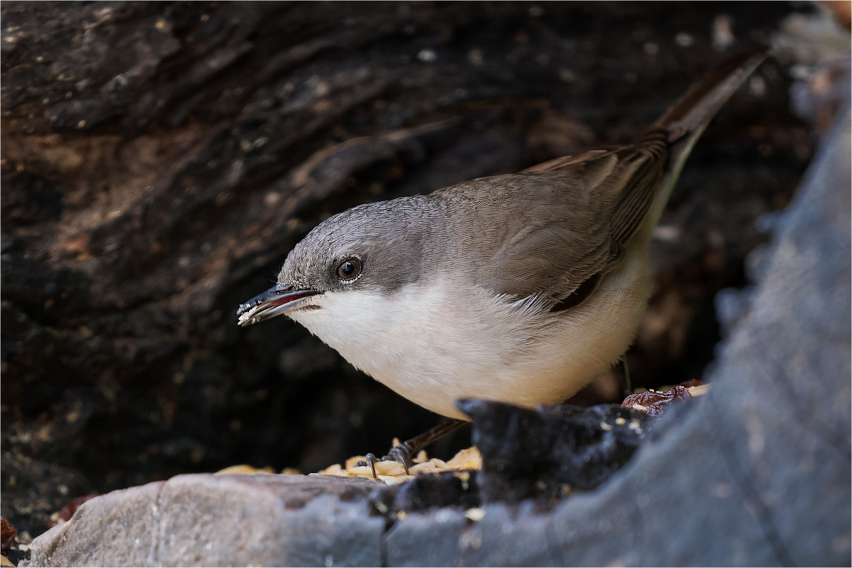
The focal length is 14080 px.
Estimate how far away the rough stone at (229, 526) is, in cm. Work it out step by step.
Endpoints: (35, 539), (381, 537)
Physical span ≈ 5.9 cm
Span in pixels = √((381 - 35)² + (539 - 537)²) = 346 px
Depth = focal length · physical span / span in pixels = 14080 · 5.9 / 346 = 240.1 cm
